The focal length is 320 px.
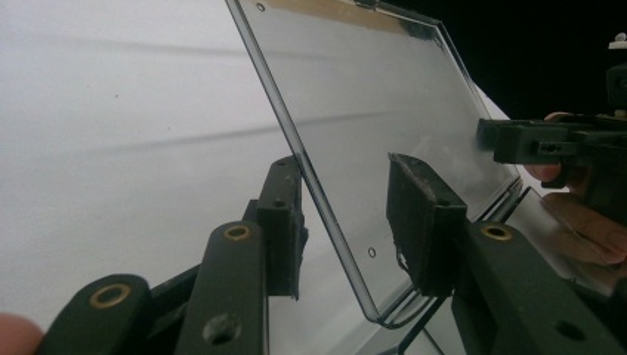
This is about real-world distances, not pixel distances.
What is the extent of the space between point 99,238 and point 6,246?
2.3 centimetres

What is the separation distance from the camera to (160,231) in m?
0.118

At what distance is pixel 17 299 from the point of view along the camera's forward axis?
0.286ft

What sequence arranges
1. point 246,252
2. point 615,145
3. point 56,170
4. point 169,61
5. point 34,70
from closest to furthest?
1. point 246,252
2. point 56,170
3. point 34,70
4. point 169,61
5. point 615,145

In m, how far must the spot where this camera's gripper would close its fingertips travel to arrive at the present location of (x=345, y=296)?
0.058

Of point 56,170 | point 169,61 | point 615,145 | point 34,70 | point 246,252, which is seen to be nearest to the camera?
point 246,252

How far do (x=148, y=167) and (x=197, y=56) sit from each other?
0.093m

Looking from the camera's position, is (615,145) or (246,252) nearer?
(246,252)

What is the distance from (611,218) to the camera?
225 millimetres

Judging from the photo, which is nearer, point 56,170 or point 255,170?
point 56,170

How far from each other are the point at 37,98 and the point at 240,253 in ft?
0.406

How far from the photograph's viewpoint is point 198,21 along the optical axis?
0.717ft

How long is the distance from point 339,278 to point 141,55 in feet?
0.504

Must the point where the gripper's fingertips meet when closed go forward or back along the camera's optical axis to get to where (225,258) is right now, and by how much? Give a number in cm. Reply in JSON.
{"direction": "back", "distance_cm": 5.2}

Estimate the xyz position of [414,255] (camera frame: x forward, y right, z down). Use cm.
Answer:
(7.7, 2.4, 1.9)

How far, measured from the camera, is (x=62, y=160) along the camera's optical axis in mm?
116

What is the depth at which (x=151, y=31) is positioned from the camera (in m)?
0.186

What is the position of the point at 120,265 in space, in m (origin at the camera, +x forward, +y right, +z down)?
(0.105, -0.063, 0.029)

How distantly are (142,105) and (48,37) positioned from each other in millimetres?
52

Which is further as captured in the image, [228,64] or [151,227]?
[228,64]

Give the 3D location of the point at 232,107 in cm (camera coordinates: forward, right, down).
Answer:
(18.1, -4.6, -4.0)

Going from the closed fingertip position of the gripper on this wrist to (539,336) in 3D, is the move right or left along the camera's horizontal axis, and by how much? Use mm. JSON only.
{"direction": "right", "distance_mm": 20}

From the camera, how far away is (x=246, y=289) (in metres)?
0.052

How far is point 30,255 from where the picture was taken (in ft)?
0.310

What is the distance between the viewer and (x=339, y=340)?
12.6 cm

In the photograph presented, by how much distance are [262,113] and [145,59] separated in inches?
2.65

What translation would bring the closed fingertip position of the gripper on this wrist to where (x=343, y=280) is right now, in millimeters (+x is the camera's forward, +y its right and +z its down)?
(33, 4, 44)
